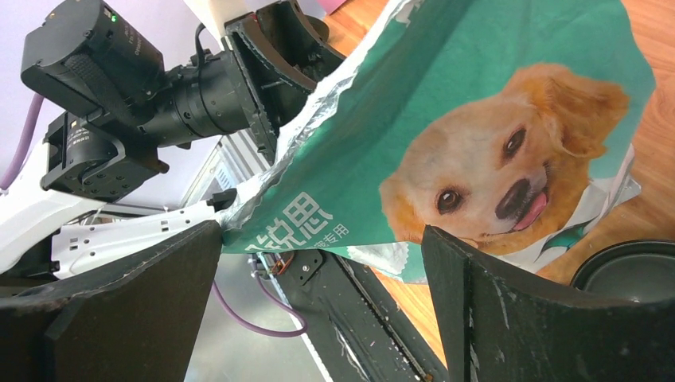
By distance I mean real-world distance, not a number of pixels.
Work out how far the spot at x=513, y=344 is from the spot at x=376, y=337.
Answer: Around 42.8 centimetres
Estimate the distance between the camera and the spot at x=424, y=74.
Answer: Around 11.1 centimetres
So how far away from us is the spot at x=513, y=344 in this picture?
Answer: Around 7.3 centimetres
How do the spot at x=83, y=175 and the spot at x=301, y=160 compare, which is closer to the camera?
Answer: The spot at x=301, y=160
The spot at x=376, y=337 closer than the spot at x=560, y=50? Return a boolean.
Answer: False
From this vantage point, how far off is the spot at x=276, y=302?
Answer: Around 58.0 centimetres
